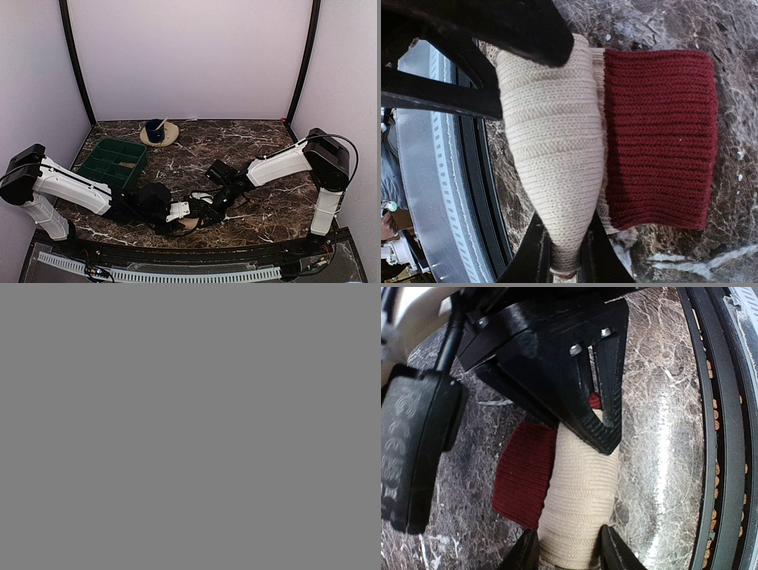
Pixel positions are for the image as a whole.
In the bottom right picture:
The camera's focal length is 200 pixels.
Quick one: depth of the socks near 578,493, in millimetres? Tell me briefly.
Around 93 millimeters.
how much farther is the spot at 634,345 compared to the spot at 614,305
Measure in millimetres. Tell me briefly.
About 78 millimeters further away.
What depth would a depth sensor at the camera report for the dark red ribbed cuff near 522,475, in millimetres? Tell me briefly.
Roughly 124 millimeters from the viewpoint.
